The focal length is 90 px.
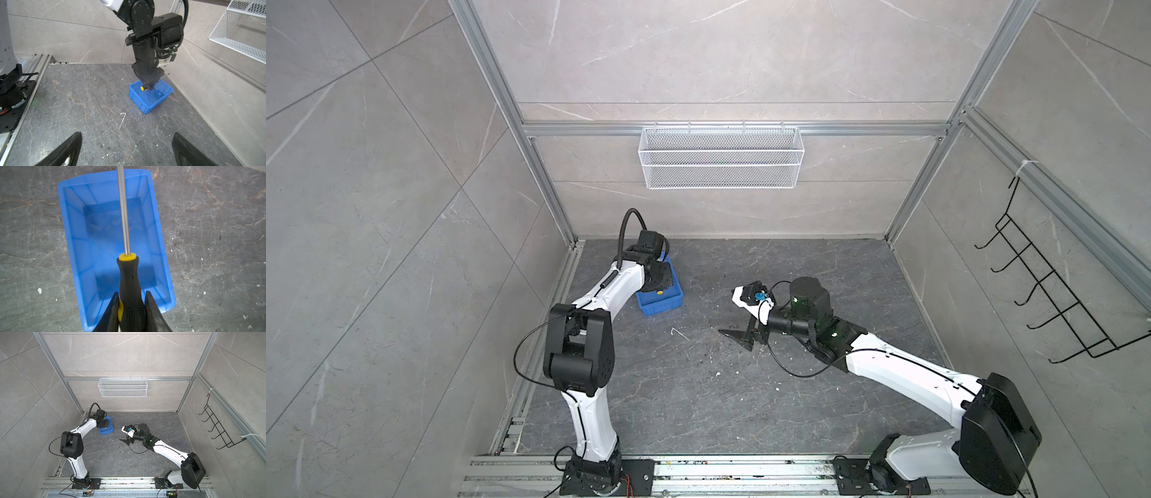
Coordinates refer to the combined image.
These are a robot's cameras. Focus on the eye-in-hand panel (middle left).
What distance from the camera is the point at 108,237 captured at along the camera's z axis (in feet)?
0.600

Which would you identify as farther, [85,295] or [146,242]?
[146,242]

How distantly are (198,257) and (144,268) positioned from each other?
0.406ft

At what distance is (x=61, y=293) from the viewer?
7.00 inches

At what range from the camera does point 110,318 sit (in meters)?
0.064

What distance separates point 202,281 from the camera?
0.664 feet

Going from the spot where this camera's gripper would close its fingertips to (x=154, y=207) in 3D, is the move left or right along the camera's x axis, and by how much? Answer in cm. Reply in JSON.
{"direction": "right", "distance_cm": 3.2}

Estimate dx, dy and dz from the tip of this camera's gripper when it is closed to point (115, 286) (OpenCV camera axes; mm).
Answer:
(-34, 22, 87)

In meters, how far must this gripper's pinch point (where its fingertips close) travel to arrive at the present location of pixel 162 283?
0.079

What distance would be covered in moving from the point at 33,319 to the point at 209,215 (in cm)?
40.8

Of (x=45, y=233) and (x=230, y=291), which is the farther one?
(x=230, y=291)

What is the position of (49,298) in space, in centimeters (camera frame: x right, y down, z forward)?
(-15.7, 9.3, 17.6)

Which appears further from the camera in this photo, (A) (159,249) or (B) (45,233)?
(B) (45,233)

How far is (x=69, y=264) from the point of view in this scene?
18.0 cm

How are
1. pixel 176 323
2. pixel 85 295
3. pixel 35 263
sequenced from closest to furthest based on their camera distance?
pixel 85 295, pixel 35 263, pixel 176 323

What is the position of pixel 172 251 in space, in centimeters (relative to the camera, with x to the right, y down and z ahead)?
(8.6, 1.0, 19.9)

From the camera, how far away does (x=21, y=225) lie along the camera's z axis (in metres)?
0.175

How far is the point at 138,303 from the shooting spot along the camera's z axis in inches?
2.75

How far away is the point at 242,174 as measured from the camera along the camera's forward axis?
21.8cm

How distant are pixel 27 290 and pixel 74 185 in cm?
19.8

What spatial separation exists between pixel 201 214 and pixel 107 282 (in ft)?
0.794

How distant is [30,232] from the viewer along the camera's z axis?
17.6cm

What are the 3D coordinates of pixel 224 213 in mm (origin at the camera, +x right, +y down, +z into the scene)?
(209, -71, 212)

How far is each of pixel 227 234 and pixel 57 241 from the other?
1.189ft

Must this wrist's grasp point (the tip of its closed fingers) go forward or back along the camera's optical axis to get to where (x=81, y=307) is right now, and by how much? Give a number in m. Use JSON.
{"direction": "forward", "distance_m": 0.029}

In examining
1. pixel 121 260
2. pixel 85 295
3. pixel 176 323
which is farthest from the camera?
pixel 176 323

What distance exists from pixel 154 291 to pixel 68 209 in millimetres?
186
